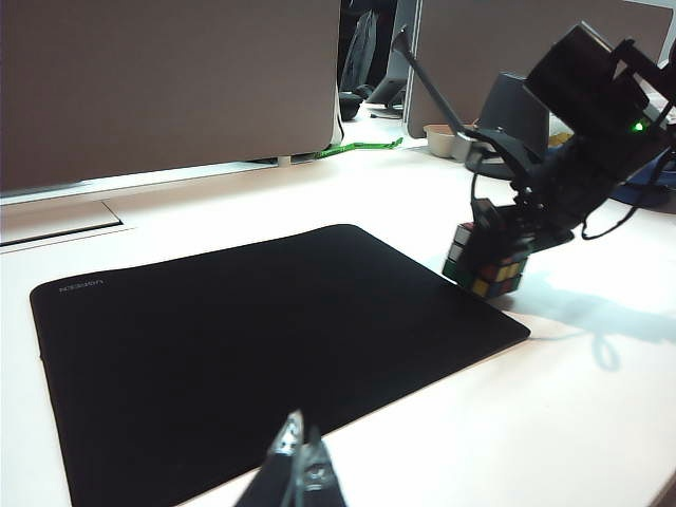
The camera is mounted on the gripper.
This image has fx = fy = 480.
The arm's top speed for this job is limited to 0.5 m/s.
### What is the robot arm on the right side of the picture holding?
A Rubik's cube

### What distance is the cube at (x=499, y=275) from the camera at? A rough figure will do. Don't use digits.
forty-four centimetres

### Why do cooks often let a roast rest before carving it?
Resting lets the juices settle back into the meat so less runs out when it is cut.

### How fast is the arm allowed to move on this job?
The arm may move at up to 0.5 m/s.

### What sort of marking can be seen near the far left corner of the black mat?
There is small, pale lettering that appears upside down.

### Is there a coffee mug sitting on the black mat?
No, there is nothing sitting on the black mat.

